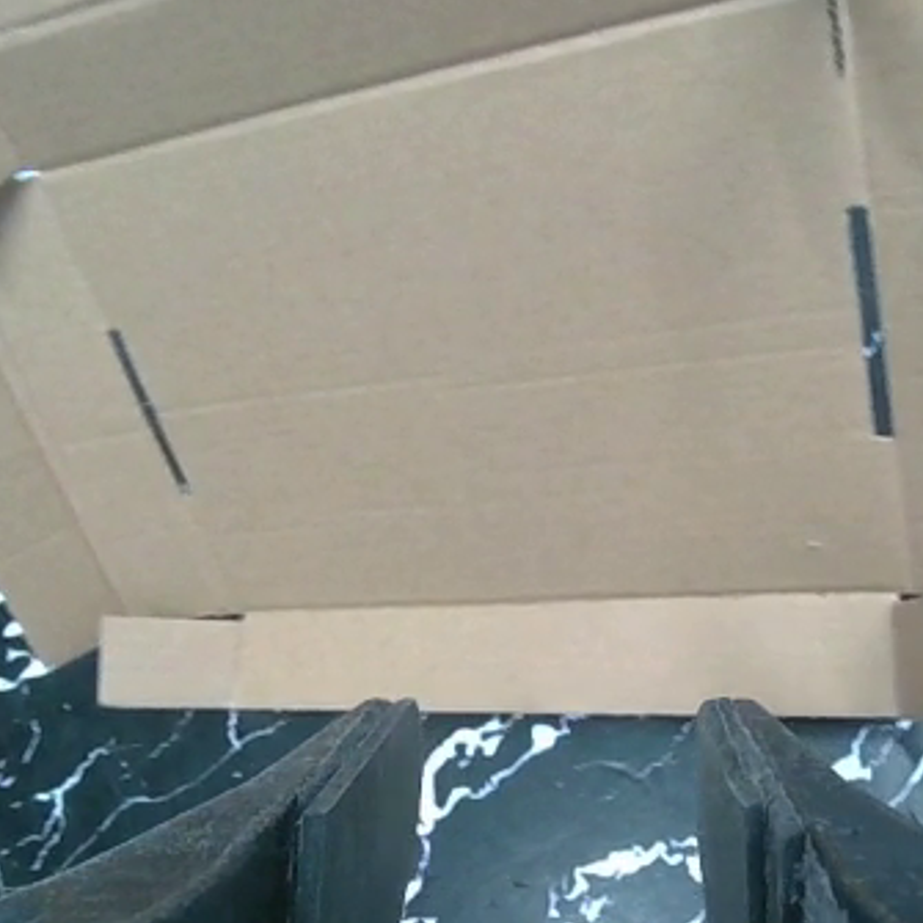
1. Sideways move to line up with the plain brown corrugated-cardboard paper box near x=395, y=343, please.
4cm to the left
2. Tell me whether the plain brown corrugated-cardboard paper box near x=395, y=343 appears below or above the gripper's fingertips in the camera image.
above
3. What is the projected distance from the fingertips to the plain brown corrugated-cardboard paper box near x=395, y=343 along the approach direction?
13cm
